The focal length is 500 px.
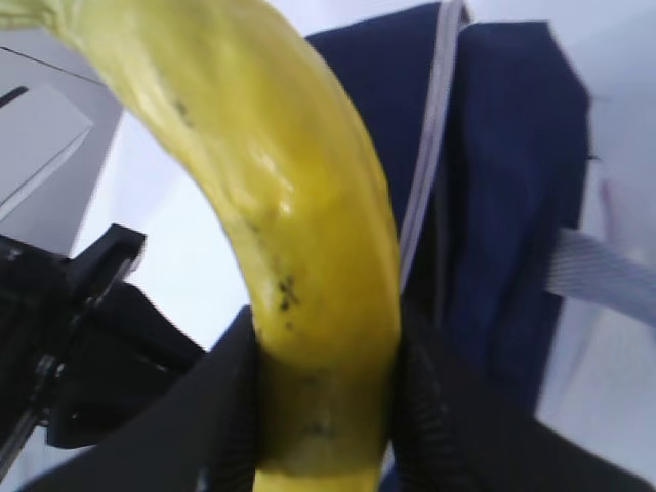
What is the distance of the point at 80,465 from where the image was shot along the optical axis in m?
0.061

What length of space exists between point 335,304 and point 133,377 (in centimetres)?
15.0

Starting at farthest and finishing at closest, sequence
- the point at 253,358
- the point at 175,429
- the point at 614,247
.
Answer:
the point at 614,247
the point at 253,358
the point at 175,429

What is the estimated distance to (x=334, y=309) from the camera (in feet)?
0.290

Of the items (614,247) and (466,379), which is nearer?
(466,379)

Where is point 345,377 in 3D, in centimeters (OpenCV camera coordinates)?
(0.3, 2.8, 9.2)

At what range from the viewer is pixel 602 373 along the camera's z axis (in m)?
0.272

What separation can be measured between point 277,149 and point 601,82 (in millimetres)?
294

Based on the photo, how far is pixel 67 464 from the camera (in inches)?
2.41

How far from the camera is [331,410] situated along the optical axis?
0.093 metres

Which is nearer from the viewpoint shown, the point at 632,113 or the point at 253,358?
the point at 253,358

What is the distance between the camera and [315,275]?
8.7cm

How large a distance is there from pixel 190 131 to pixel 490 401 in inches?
2.49

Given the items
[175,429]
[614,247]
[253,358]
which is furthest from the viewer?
[614,247]

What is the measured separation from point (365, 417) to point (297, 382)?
1.6 cm

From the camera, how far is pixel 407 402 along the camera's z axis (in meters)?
0.092

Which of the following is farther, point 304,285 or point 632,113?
point 632,113

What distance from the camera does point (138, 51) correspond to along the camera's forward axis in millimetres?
79

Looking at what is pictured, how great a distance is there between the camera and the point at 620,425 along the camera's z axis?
0.267 m

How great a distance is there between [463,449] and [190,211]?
506 millimetres

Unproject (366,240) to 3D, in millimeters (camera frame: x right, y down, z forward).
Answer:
(6, 2, 89)

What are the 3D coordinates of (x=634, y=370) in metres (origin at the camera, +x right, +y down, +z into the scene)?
(0.158, 0.075, 0.264)
